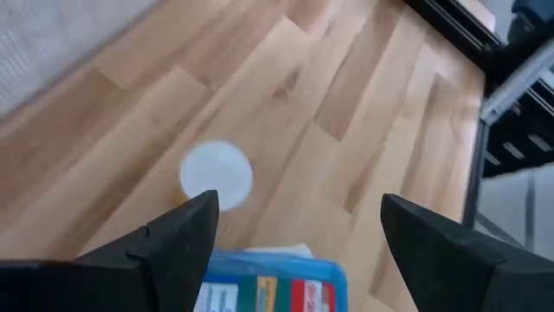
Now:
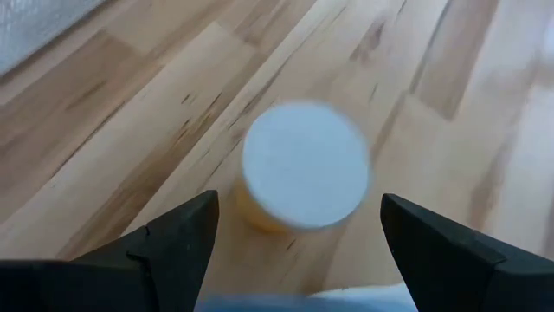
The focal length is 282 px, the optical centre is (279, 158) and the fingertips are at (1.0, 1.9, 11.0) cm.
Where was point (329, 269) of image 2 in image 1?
[253, 232]
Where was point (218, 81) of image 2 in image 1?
[180, 108]
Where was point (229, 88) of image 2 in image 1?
[188, 114]
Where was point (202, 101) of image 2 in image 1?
[168, 123]
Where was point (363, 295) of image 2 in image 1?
[278, 251]
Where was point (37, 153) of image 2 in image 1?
[48, 161]
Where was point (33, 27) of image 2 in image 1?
[44, 65]
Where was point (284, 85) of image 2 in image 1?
[226, 113]
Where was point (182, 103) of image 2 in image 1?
[153, 124]
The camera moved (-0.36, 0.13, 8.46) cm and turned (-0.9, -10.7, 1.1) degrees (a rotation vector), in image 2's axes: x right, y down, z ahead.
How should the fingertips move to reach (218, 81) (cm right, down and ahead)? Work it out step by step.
In image 1: (180, 108)
Lens distortion: small
Without the rotation = (180, 108) rotated by (0.9, 10.7, -1.1) degrees = (235, 107)
Shift in y = 107 - 81 = 26 px
Pixels from centre = 107 - 158 = -51 px
Depth = (focal length × move down - pixels from centre × move ahead) / shift = (282 × 0.13 - (-51) × 8.46) / 26 = (36.66 - (-431.46)) / 26 = 468.12 / 26 = 18.0 cm
Right of the camera = (x - centre x) × depth / focal length = (218 - 279) × 18.0 / 282 = -3.9 cm
Down from the camera = (y - centre y) × depth / focal length = (81 - 158) × 18.0 / 282 = -4.9 cm
From the fingertips = (right, down, depth) - fingertips = (-3.9, -4.9, 18.0) - (1.0, 1.9, 11.0) = (-4.9, -6.8, 7.0) cm
Between the fingers? no
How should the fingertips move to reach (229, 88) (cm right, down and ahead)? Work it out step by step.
In image 1: (188, 114)
Lens distortion: small, but the shift is too small to rely on once the turn is undone
Depth by eye ≈ 17.1 cm
Right of the camera = (x - centre x) × depth / focal length = (229 - 279) × 17.1 / 282 = -3.0 cm
Down from the camera = (y - centre y) × depth / focal length = (88 - 158) × 17.1 / 282 = -4.2 cm
From the fingertips = (right, down, depth) - fingertips = (-3.0, -4.2, 17.1) - (1.0, 1.9, 11.0) = (-4.0, -6.1, 6.1) cm
Between the fingers? no
